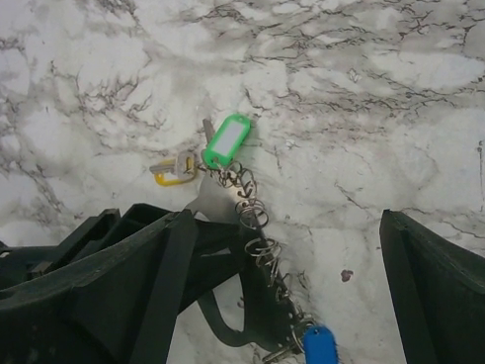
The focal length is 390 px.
Please find the distance between the green key tag located at 222,147 and the gripper's fingertips. 0.163 m
Please find the distance between the blue plastic tag located at 319,344 and the gripper's fingertips. 0.158 m
